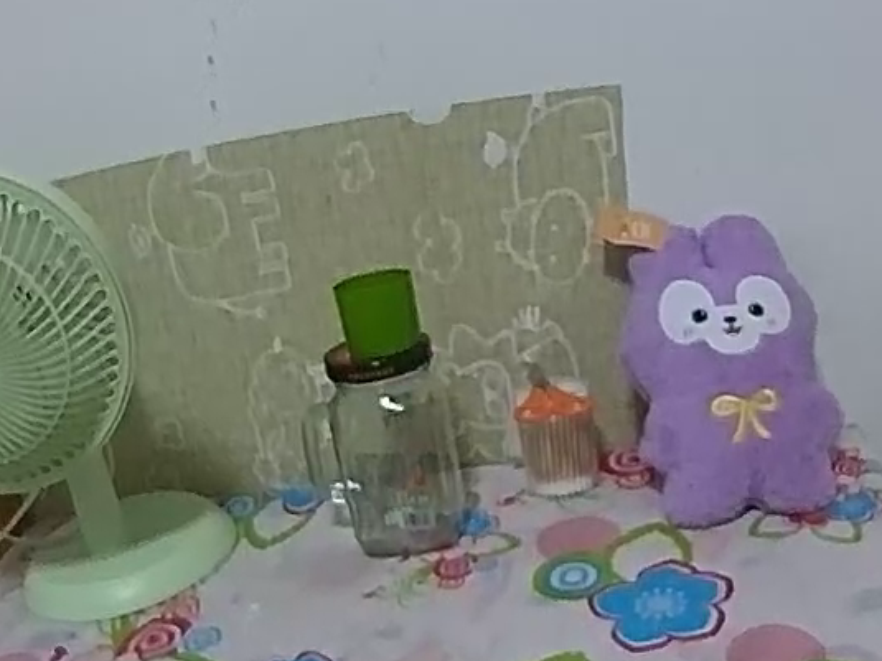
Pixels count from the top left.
Is the purple plush rabbit at 721,323 too wide to be grasped by fingers that can open only to 90 mm? yes
In which horizontal direction must the purple plush rabbit at 721,323 be translated to be centred in the frame? left
